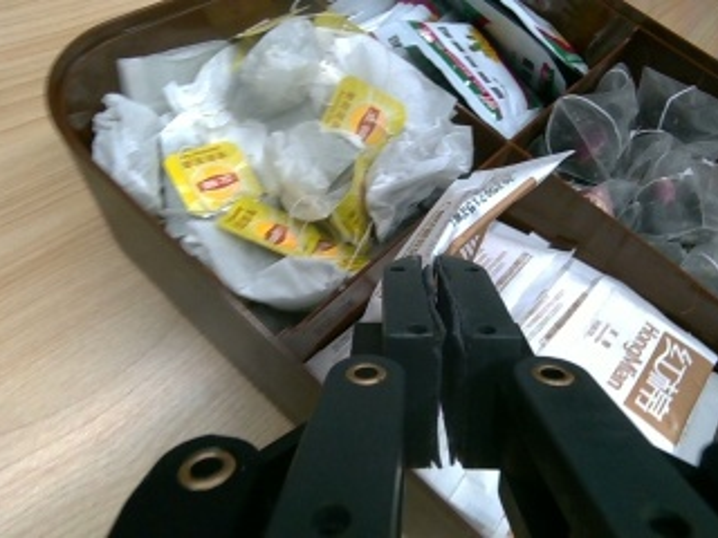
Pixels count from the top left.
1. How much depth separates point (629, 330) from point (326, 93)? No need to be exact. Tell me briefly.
Around 0.03 m, I think.
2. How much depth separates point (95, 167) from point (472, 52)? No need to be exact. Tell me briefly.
Around 0.08 m, I think.
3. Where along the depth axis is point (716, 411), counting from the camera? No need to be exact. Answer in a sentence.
I'd say 0.17 m.
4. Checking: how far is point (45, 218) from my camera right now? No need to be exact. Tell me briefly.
Estimated at 0.21 m.
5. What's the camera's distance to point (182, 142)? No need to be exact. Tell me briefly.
Roughly 0.19 m.
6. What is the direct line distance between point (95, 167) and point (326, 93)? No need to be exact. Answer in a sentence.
That's roughly 0.09 m.
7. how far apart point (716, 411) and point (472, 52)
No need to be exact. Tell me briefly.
About 0.18 m.
